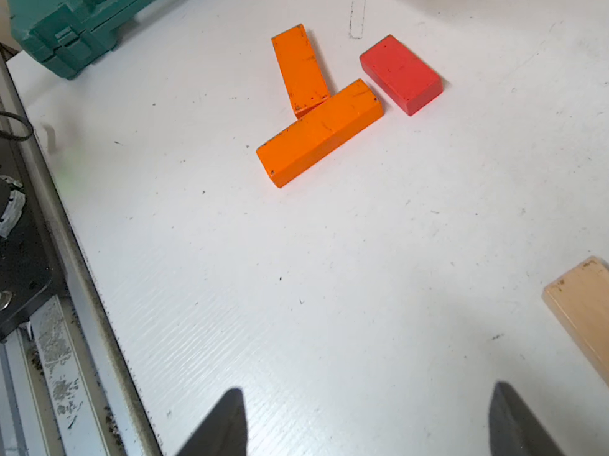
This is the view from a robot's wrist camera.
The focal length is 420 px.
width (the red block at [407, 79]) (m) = 0.03
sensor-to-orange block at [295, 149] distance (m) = 0.28
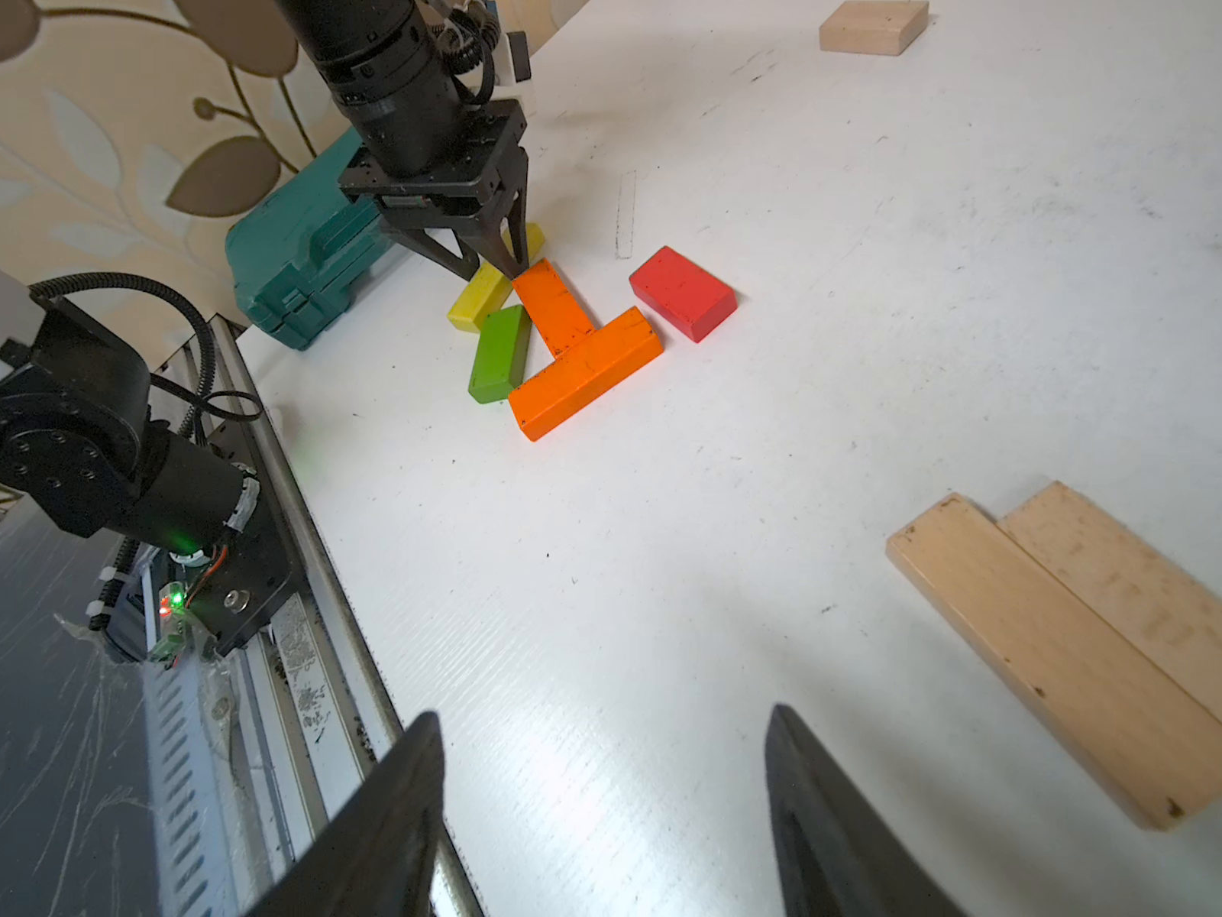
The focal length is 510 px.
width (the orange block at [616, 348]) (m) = 0.03
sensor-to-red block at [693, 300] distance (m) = 0.27
